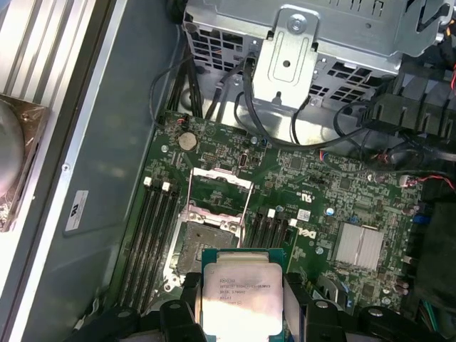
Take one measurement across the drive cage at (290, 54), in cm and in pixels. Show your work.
True size ≈ 20.9 cm
Endpoints: (194, 54), (420, 54)
Size in the image = 420 − 194 = 226 px
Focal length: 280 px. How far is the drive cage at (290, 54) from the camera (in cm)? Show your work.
Depth = focal length × true size ÷ size in the image = 280 × 20.9 ÷ 226 = 25.9 cm
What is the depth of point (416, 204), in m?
0.306
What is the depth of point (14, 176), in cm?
33.0
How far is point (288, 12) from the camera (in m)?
0.242
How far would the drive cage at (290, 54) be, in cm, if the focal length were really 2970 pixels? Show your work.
Depth = focal length × true size ÷ size in the image = 2970 × 20.9 ÷ 226 = 274.7 cm
